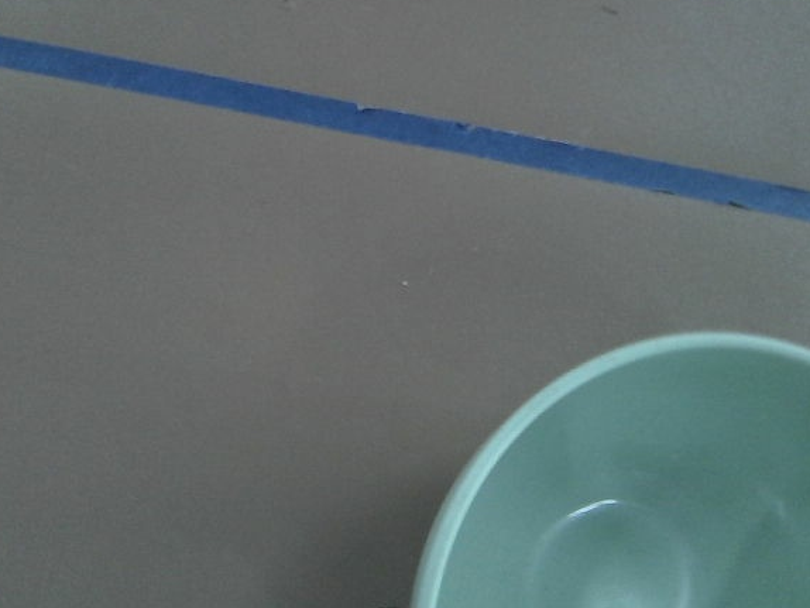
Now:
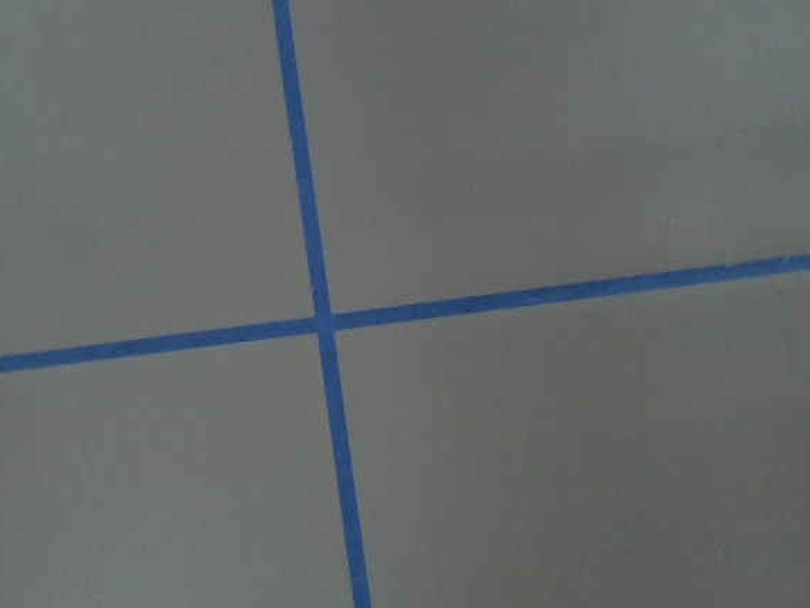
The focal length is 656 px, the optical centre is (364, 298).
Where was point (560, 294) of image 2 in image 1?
[48, 65]
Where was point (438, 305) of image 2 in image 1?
out of view
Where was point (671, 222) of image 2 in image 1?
[289, 9]
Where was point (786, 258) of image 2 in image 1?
[468, 133]
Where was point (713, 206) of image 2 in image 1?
[371, 8]
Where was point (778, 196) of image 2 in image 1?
[487, 28]
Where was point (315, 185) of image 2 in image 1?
out of view
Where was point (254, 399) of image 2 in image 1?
out of view
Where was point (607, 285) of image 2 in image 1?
[136, 77]
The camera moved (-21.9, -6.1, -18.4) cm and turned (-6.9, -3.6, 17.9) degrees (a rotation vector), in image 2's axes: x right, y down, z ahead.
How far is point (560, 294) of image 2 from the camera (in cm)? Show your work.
In image 1: (48, 65)
Lens distortion: small
With the camera's turn undone = (48, 65) rotated by (6.9, 3.6, -17.9) degrees = (17, 88)
Disparity in x = 17 - 560 = -543 px
Pixels from centre = 17 - 364 = -347 px
Depth = (focal length × move right - pixels from centre × move ahead) / disparity = (656 × (-21.9) - (-347) × (-18.4)) / (-543) = (-14366.4 - 6384.8) / (-543) = -20751.2 / (-543) = 38.2 cm
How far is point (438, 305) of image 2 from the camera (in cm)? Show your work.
In image 1: out of view, so can't triangulate
Estimated depth ≈ 38.5 cm
